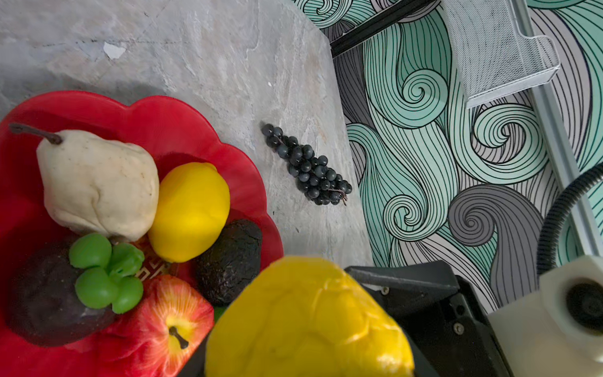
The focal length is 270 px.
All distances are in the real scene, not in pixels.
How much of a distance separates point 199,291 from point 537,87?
0.709 meters

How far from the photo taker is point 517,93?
0.589 meters

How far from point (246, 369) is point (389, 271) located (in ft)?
0.384

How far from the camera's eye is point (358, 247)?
61.5 cm

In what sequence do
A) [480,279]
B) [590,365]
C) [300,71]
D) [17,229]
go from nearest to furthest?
[590,365]
[17,229]
[300,71]
[480,279]

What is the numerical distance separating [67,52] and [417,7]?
764mm

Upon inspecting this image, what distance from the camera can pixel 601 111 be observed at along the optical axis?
0.525 m

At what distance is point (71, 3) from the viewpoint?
0.234m

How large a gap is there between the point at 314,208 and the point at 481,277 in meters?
0.431

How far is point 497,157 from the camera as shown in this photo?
607 millimetres

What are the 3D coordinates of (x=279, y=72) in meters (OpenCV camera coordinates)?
(-0.041, -0.202, 0.501)

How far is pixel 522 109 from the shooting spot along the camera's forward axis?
58.5 centimetres

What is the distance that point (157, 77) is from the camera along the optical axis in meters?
0.288

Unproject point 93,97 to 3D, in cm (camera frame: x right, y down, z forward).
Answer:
(-14.3, -5.9, 18.6)

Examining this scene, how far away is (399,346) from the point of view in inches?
2.75

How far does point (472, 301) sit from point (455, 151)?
559 mm

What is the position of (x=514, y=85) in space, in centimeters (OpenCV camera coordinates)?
(42.7, -19.2, 53.7)

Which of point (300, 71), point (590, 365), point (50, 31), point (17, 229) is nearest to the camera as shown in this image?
point (590, 365)

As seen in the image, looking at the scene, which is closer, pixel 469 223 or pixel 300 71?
pixel 300 71

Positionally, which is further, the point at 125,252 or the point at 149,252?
the point at 149,252

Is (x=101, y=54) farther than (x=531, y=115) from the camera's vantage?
No

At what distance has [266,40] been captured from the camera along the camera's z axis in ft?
1.605

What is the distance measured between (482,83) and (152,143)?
61.2cm
